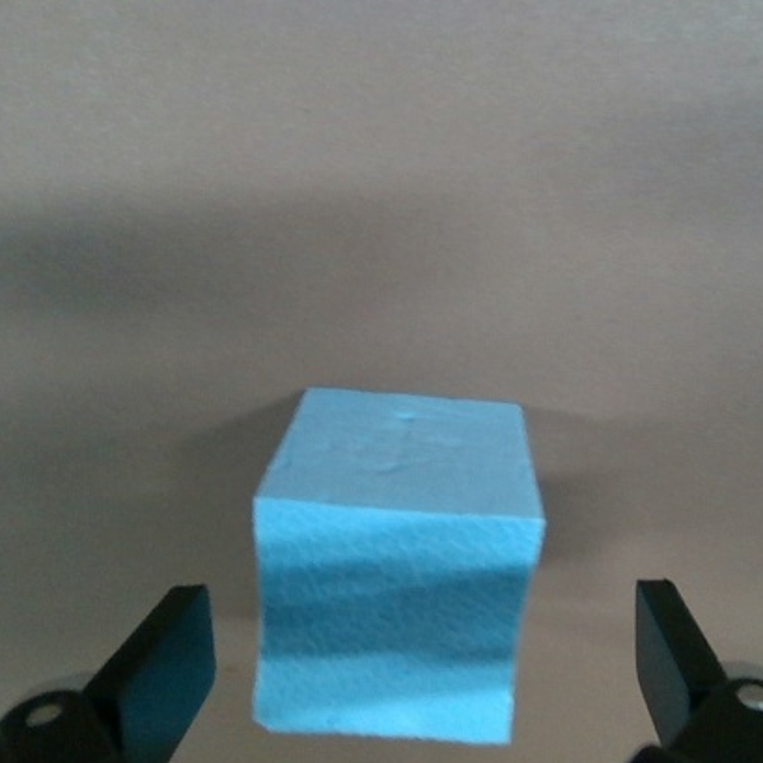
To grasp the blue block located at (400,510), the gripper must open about 5 cm.
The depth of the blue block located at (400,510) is 13 cm.
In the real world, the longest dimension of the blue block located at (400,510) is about 8 cm.
